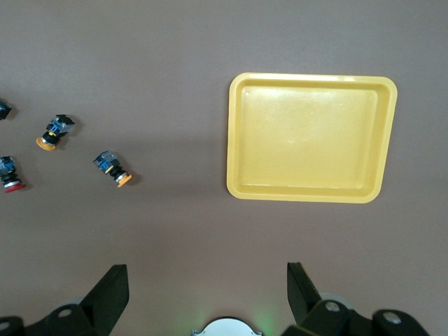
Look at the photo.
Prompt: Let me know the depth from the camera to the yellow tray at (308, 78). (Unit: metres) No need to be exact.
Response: Around 0.54 m.

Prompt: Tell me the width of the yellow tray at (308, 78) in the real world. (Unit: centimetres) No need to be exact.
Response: Around 34 cm, I'd say.

